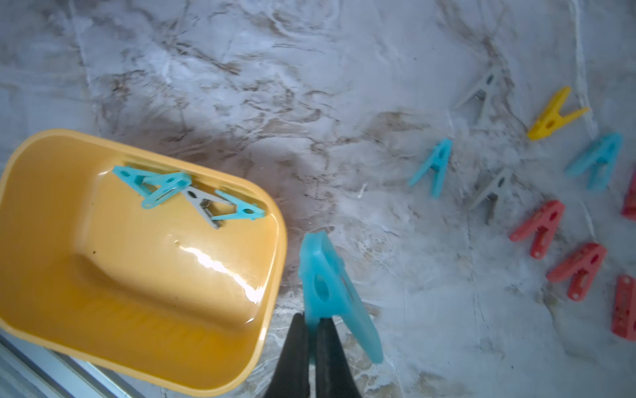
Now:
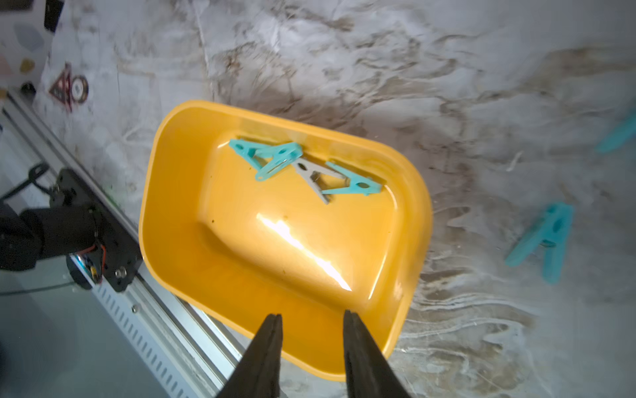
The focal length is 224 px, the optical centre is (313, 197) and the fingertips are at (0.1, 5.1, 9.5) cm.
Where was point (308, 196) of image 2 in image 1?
[198, 222]
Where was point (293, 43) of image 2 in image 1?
[185, 77]
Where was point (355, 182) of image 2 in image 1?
[242, 209]
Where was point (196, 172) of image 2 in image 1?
[70, 200]
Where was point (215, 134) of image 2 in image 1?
[95, 160]
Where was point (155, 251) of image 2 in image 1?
[11, 295]
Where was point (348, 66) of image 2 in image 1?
[236, 105]
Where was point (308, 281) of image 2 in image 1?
[202, 304]
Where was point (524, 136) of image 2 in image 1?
[367, 171]
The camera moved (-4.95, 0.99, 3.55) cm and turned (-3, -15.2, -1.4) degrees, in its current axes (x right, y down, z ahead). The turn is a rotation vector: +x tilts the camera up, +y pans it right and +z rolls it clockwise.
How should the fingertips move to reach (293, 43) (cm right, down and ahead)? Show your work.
Same point in image 1: (185, 77)
Lens distortion: small
Corrected for the turn = (185, 77) rotated by (3, 15.2, 1.4) degrees = (255, 73)
Shift in x = 255 - 293 = -38 px
Pixels from centre = 255 - 313 = -58 px
Depth = (focal length · move right - pixels from centre · move ahead) / shift = (224 · (-4.95) - (-58) · 3.55) / (-38) = (-1108.8 - (-205.9)) / (-38) = -902.9 / (-38) = 23.8 cm
Right of the camera ≈ -2.1 cm
Down from the camera ≈ -15.4 cm
Offset = (right, down, depth) - fingertips = (-2.1, -15.4, 23.8) - (0.1, 5.1, 9.5) = (-2.2, -20.5, 14.3) cm
Is that point where the fingertips would close? no
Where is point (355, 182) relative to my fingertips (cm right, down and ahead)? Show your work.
Same point in image 1: (242, 209)
Lens distortion: small
Corrected for the turn = (242, 209) rotated by (3, 15.2, 1.4) degrees = (304, 196)
Shift in x = 304 - 355 = -51 px
Pixels from centre = 304 - 313 = -9 px
Depth = (focal length · move right - pixels from centre · move ahead) / shift = (224 · (-4.95) - (-9) · 3.55) / (-51) = (-1108.8 - (-31.95)) / (-51) = -1076.85 / (-51) = 21.1 cm
Right of the camera = (x - centre x) · depth / focal length = (355 - 313) · 21.1 / 224 = 4.0 cm
Down from the camera = (y - centre y) · depth / focal length = (182 - 197) · 21.1 / 224 = -1.4 cm
Offset = (right, down, depth) - fingertips = (4.0, -1.4, 21.1) - (0.1, 5.1, 9.5) = (3.9, -6.5, 11.6) cm
Is that point where the fingertips would close? no
